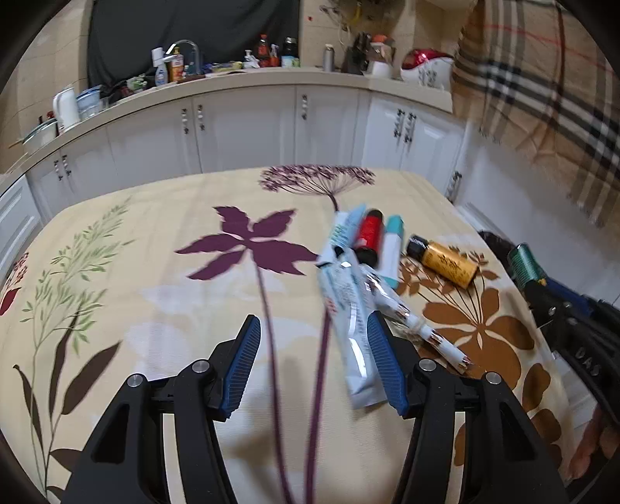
Is it the case that the point at (254, 279) lies farther from the camera than the point at (332, 282)? Answer yes or no. yes
In three-dimensional space, how far apart are the point at (254, 279) and the point at (332, 282), in centimeters? 6.8
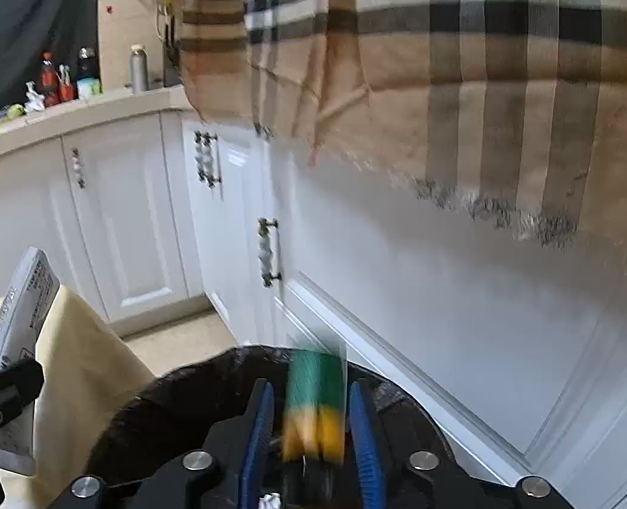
Is it the case that the point at (220, 112) lies farther from the camera than the point at (168, 293)? Answer yes or no. no
In three-dimensional space, how far apart are the point at (514, 467) and the point at (233, 310), in centimeters? 80.4
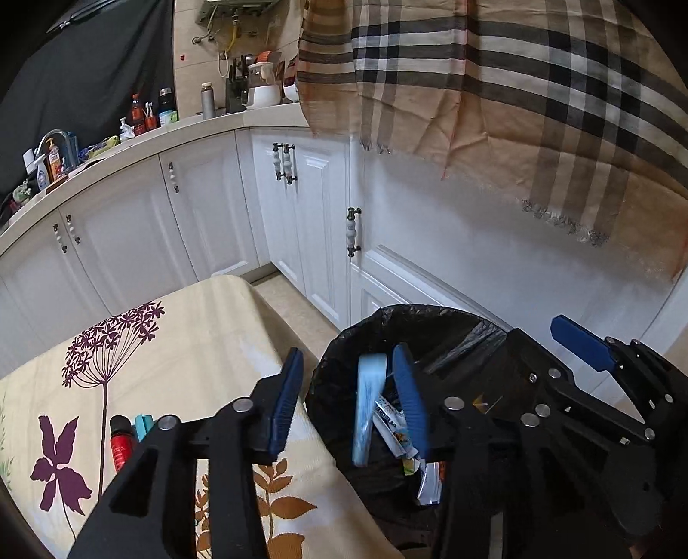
Is it the case that the point at (547, 235) lies farther from the camera than the point at (178, 164)? Answer yes or no. no
In three-dimensional space, how far apart are the point at (296, 499) and the point at (496, 437), in centimeters? 12.1
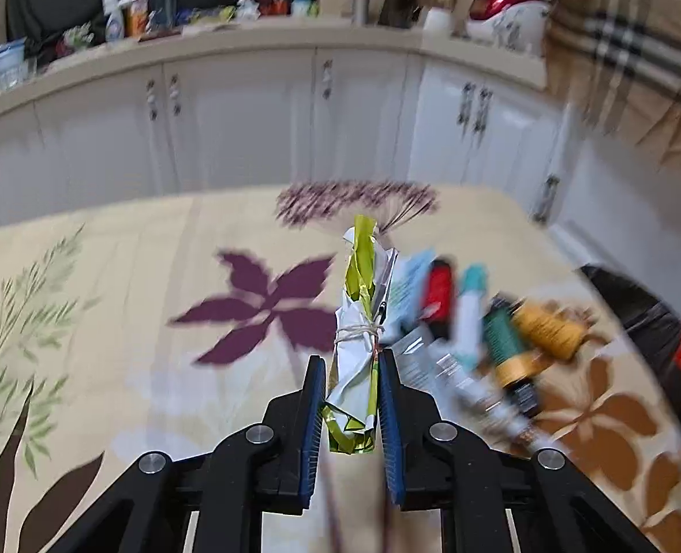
Is it the case that the point at (453, 290) lies farther from the camera than the point at (553, 94)? Answer yes or no. no
In three-dimensional space, how far apart are the point at (633, 426) and the point at (347, 376), in centimeters? 21.1
